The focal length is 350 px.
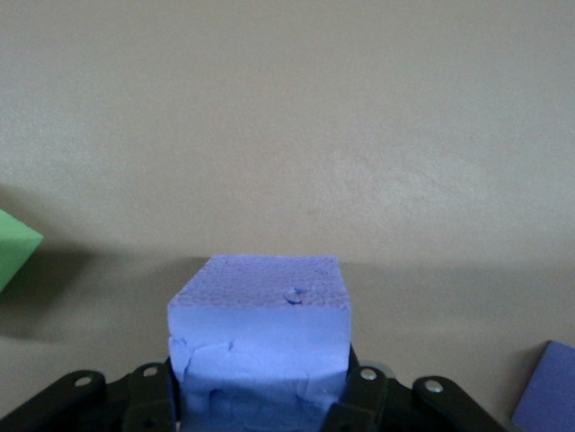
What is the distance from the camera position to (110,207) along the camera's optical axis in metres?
0.190

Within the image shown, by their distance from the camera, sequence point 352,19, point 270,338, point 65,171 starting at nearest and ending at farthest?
1. point 270,338
2. point 65,171
3. point 352,19

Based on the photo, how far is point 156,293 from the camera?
19.3cm

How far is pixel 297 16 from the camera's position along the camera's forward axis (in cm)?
20.5

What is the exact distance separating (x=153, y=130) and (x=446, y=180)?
177 millimetres

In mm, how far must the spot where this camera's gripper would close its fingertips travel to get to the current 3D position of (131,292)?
85

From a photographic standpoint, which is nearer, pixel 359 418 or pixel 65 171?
pixel 359 418

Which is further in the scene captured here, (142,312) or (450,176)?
(450,176)

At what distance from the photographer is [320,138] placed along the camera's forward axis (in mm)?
206

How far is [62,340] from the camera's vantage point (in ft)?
0.610

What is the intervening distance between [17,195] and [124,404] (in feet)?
0.464

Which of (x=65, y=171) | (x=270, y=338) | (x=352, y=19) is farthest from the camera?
(x=352, y=19)

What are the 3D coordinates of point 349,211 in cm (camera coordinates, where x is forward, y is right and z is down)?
(20.9, 3.5, -0.5)

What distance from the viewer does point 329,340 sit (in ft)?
0.355

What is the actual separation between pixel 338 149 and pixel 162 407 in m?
0.161

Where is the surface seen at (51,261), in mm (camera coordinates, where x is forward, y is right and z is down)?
(186, -128, 22)

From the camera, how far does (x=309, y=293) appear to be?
119 mm

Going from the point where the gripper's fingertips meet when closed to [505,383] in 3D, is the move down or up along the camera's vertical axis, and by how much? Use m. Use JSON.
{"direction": "down", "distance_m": 0.043}

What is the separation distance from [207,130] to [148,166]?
38mm

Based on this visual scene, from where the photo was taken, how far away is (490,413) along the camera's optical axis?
22.1 centimetres

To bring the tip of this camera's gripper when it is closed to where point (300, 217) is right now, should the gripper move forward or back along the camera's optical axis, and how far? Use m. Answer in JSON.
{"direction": "forward", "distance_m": 0.040}

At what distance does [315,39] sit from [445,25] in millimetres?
85

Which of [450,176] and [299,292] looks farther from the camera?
[450,176]

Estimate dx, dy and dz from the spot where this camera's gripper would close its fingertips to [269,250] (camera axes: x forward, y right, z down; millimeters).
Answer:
(38, -2, -44)

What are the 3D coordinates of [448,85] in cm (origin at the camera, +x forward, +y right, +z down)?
(21.8, 10.0, -8.5)

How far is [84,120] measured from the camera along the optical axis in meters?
0.188

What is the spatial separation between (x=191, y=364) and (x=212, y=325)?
0.016 meters
